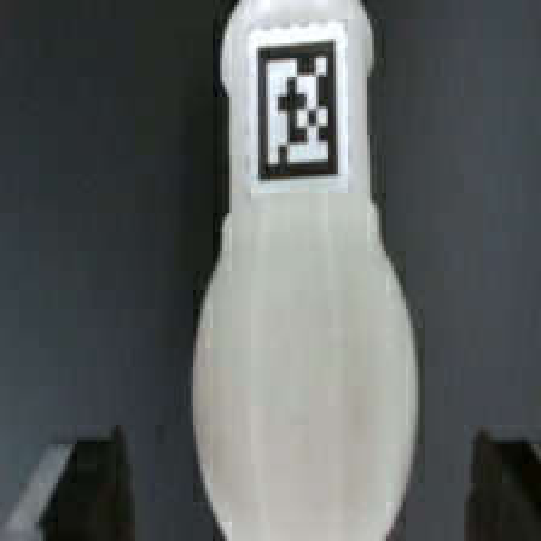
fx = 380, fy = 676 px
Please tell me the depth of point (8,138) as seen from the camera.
135 mm.
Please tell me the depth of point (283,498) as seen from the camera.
85 mm.
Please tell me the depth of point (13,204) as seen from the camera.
135 mm.
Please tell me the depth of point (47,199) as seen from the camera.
135 mm.
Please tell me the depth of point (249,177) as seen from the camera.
95 mm.
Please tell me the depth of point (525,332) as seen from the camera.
140 mm.
